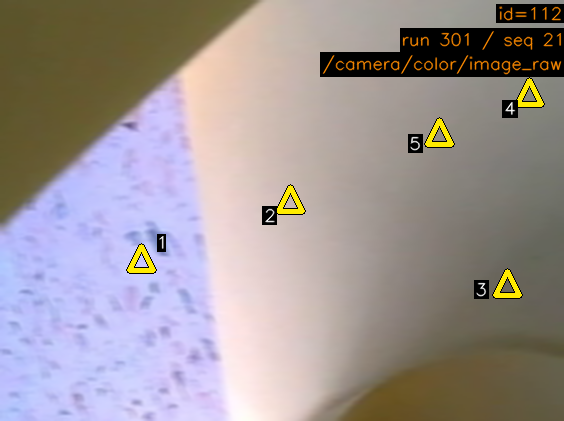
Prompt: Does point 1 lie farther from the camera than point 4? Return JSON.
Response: {"answer": true}

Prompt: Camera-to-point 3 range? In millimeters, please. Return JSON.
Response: {"answer_mm": 71}

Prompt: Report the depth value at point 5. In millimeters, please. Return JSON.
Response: {"answer_mm": 72}

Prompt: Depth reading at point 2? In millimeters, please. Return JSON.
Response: {"answer_mm": 90}

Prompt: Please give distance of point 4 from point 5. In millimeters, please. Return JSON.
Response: {"answer_mm": 10}

